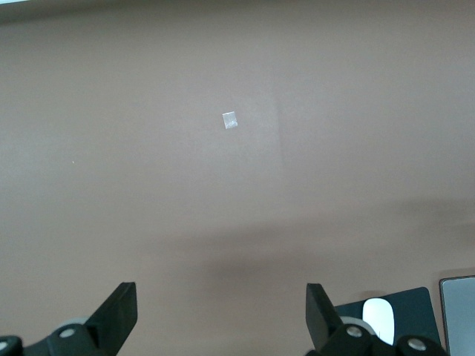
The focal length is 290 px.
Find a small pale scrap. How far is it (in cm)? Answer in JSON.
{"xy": [231, 119], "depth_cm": 55.8}
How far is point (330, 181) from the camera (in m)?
0.555
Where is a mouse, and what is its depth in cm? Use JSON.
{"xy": [378, 320], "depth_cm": 55.2}
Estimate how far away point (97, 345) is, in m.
0.110
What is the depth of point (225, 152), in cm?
56.2
